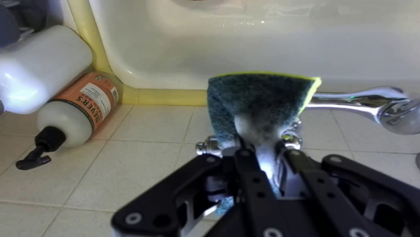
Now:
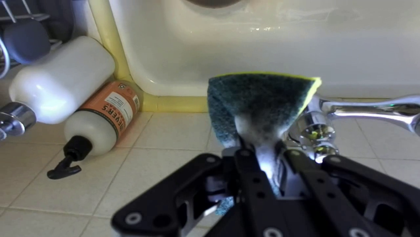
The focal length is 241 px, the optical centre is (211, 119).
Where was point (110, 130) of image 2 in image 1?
[84, 121]
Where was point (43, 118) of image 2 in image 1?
[12, 107]
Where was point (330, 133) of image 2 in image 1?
[296, 123]
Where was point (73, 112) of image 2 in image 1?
[45, 102]
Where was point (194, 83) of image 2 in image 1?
[177, 76]
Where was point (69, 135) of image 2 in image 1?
[42, 125]
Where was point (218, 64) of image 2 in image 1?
[200, 57]
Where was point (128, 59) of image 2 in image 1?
[107, 50]
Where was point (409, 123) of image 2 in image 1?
[375, 115]
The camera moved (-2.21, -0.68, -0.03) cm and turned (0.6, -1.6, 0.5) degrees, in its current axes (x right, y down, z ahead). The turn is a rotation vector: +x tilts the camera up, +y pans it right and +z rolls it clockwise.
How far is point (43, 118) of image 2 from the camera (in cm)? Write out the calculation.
Match in image 1: (12, 107)
Lens distortion: small
Corrected for the turn = (12, 107) rotated by (-0.6, 1.6, -0.5) degrees = (23, 111)
Parallax in x = 23 - 43 = -20 px
Pixels from centre = 23 - 211 = -188 px
Depth = (focal length * move right - pixels from centre * move ahead) / parallax = (241 * (-2.21) - (-188) * (-0.03)) / (-20) = (-532.61 - 5.64) / (-20) = -538.25 / (-20) = 26.9 cm
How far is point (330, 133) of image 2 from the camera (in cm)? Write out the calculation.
Match in image 1: (296, 123)
Lens distortion: small
Corrected for the turn = (296, 123) rotated by (-0.6, 1.6, -0.5) degrees = (304, 125)
Parallax in x = 304 - 330 = -26 px
Pixels from centre = 304 - 211 = 93 px
Depth = (focal length * move right - pixels from centre * move ahead) / parallax = (241 * (-2.21) - 93 * (-0.03)) / (-26) = (-532.61 - (-2.79)) / (-26) = -529.82 / (-26) = 20.4 cm
